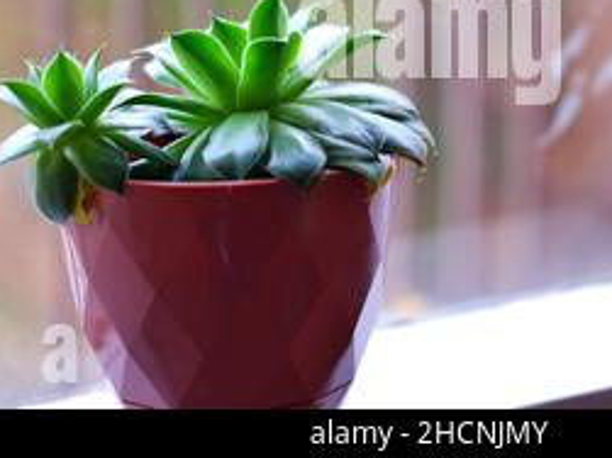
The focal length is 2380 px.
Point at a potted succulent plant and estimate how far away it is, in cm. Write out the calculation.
Position in the image: (223, 205)
Edges: (179, 35), (266, 405)
Span in pixels = √((266 − 179)² + (405 − 35)²) = 380 px
Physical span ≈ 12.1 cm
Depth = focal length × physical span ÷ span in pixels = 2380 × 12.1 ÷ 380 = 75.8 cm
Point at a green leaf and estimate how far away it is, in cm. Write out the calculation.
Position in the image: (366, 98)
Edges: (308, 88), (415, 108)
Span in pixels = √((415 − 308)² + (108 − 88)²) = 109 px
Physical span ≈ 3.6 cm
Depth = focal length × physical span ÷ span in pixels = 2380 × 3.6 ÷ 109 = 78.6 cm
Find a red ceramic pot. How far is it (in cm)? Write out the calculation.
Position in the image: (230, 291)
Edges: (76, 300), (381, 278)
Span in pixels = √((381 − 76)² + (300 − 278)²) = 306 px
Physical span ≈ 9.7 cm
Depth = focal length × physical span ÷ span in pixels = 2380 × 9.7 ÷ 306 = 75.4 cm
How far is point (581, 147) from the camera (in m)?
1.038
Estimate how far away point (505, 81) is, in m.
0.967
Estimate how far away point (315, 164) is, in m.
0.737
